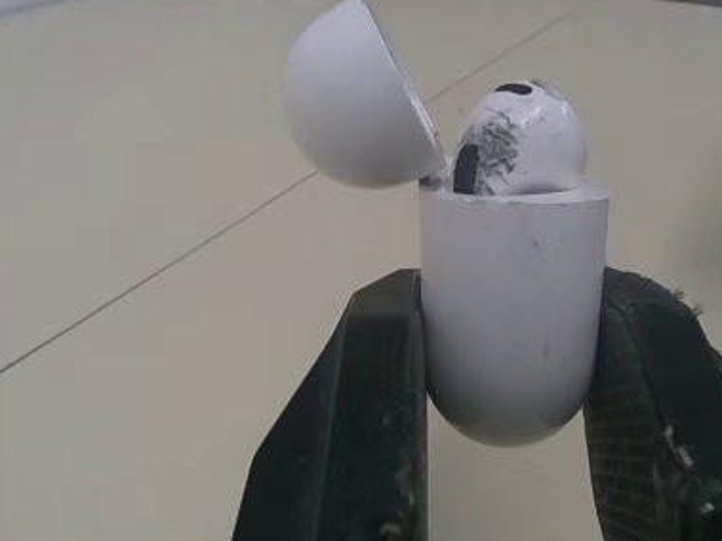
- estimated depth of the case at pixel x=513, y=328: 74 millimeters
- distance from the case at pixel x=513, y=328 to the point at x=370, y=63: 30 millimeters
- distance the point at x=452, y=229 to the point at x=604, y=359: 22 millimeters
- the point at x=372, y=157 to the point at x=602, y=370 dist: 33 millimeters
- camera depth of the point at x=372, y=157: 79 millimeters
